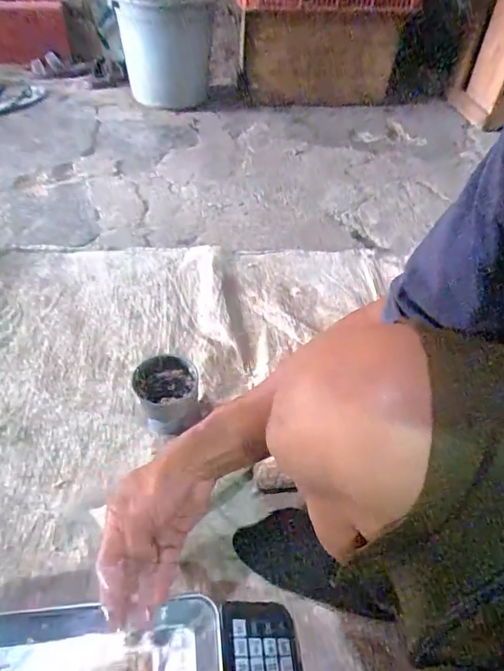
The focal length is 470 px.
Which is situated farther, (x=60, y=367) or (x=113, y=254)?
(x=113, y=254)

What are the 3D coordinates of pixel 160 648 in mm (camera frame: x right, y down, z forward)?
(-85, 292, 433)

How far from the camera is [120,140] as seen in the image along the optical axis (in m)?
1.554

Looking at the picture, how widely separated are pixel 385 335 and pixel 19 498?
0.604 metres

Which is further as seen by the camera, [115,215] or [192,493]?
[115,215]

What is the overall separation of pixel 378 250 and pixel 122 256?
58.7 cm

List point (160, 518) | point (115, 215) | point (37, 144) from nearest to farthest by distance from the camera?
1. point (160, 518)
2. point (115, 215)
3. point (37, 144)

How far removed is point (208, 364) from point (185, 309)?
0.165 meters

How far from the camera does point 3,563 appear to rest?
580 millimetres

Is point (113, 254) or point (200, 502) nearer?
point (200, 502)

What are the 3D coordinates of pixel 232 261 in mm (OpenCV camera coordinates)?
(-43, -163, 1019)

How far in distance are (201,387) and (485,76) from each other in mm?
1466

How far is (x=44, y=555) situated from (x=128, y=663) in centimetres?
22.7

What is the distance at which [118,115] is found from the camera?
1.744m

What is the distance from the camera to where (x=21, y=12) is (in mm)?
2128

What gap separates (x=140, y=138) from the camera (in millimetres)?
1467

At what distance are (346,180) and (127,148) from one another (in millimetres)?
679

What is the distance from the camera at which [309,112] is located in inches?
58.92

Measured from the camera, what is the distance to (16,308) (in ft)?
2.996

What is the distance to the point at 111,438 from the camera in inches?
28.23

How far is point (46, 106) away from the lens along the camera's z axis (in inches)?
68.88

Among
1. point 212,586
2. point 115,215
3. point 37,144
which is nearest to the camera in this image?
point 212,586

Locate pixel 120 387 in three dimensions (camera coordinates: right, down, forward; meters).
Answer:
(-0.219, 0.086, 0.778)
